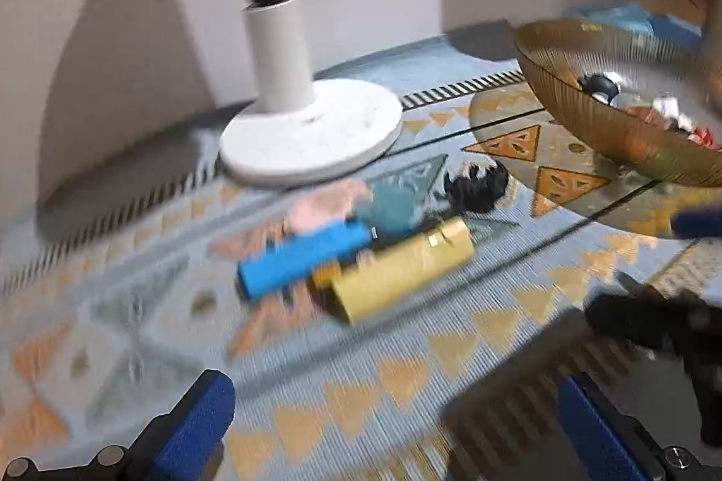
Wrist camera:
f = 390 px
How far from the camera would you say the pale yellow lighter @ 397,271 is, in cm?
~19.4 cm
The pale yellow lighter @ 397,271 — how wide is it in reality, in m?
~0.025 m
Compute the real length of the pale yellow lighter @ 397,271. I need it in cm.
~8.0 cm
